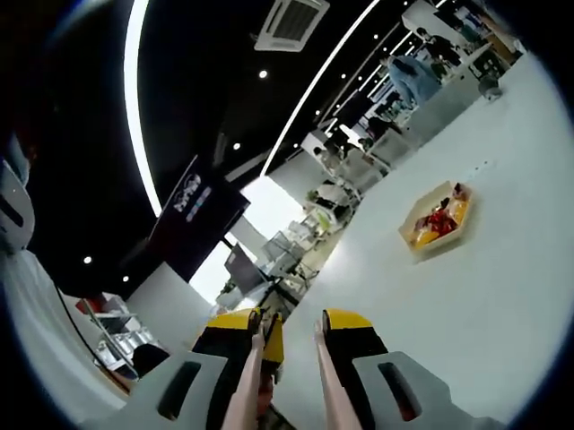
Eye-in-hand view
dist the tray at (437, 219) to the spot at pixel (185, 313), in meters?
4.700 meters
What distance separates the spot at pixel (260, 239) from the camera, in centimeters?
528.7 centimeters
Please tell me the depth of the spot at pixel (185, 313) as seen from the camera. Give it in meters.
3.510 meters
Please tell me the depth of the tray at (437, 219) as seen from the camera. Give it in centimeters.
30.6 centimeters
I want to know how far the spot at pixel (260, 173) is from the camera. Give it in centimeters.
584.5 centimeters
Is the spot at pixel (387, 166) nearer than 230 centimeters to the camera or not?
yes
